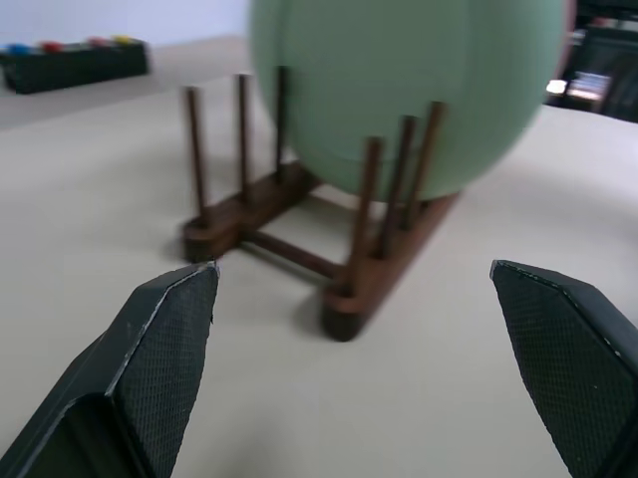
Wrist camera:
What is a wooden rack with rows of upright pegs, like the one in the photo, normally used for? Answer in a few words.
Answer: Holding plates or dishes upright
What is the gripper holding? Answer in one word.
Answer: Nothing
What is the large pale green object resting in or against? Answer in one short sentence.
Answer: It is resting in a brown wooden rack with upright pegs.
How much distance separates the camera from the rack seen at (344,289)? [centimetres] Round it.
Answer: 19 cm
